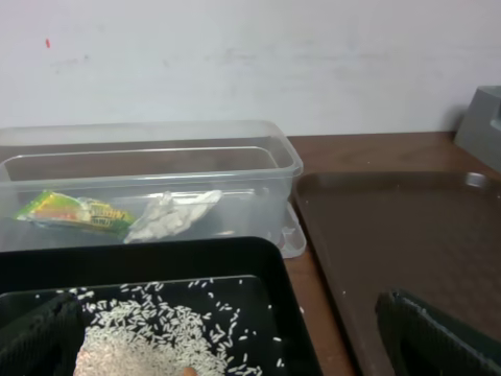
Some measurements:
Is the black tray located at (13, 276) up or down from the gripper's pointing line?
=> down
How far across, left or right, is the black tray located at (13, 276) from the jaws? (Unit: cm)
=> 18.9 left
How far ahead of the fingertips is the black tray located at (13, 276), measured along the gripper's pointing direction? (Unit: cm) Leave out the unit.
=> 16.1
